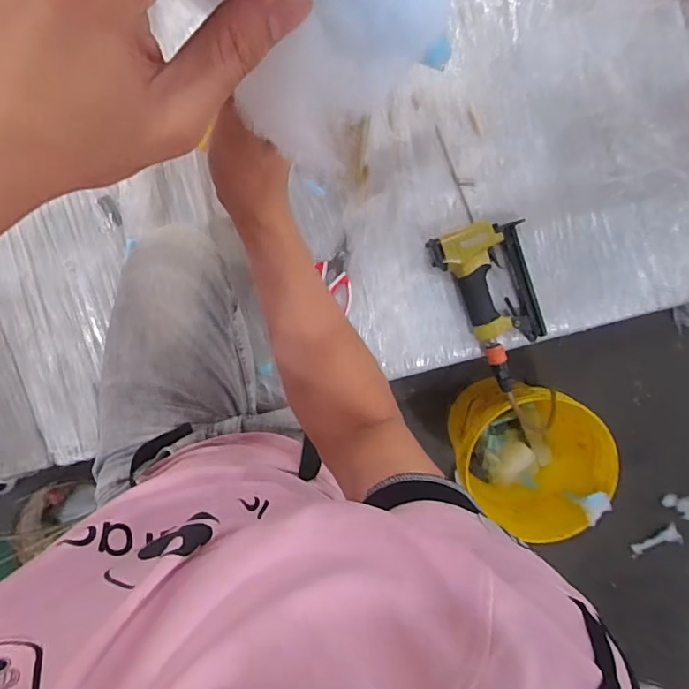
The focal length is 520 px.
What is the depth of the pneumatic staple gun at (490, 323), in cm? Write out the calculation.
Edges: (451, 231), (510, 391)
Physical size ≈ 25.6 cm
Apparent size = √((510 - 451)² + (391 - 231)²) = 171 px
Depth = focal length × physical size / apparent size = 520 × 25.6 / 171 = 77.8 cm
